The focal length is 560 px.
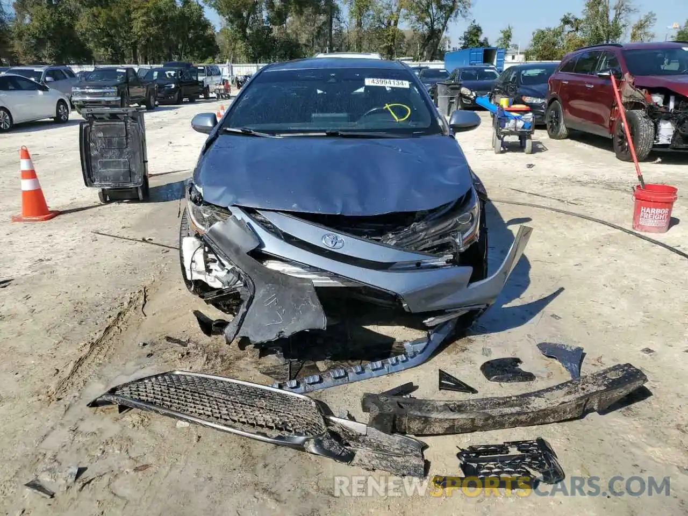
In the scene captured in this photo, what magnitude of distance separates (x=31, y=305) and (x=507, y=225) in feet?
15.0

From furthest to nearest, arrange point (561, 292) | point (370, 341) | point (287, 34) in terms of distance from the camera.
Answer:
point (287, 34) → point (561, 292) → point (370, 341)

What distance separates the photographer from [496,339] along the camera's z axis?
3.71 m

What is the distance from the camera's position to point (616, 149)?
9656 millimetres

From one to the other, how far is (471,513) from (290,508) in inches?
29.3

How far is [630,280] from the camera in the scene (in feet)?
15.2

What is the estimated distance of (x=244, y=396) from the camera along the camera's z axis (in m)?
2.94

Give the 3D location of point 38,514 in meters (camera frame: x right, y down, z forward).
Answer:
(-1.24, 1.04, 2.27)

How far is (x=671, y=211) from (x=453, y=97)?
23.0 feet

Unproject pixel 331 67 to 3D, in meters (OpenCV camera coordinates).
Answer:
(-0.11, -1.62, 4.77)

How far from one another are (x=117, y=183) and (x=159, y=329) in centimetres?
359

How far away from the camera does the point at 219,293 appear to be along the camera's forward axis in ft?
10.7

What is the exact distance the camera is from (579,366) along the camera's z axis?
10.8ft

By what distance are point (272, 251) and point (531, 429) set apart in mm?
1596

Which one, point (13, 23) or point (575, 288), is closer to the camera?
point (575, 288)

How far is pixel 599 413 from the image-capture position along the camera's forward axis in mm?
2922

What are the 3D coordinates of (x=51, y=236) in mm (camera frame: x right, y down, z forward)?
(-3071, -223, 5875)

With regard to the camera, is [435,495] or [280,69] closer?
[435,495]

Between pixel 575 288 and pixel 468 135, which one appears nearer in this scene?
pixel 575 288

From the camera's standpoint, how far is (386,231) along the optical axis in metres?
3.09

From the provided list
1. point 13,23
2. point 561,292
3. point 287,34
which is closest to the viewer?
point 561,292

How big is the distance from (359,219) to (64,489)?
74.6 inches

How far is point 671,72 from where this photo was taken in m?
9.22
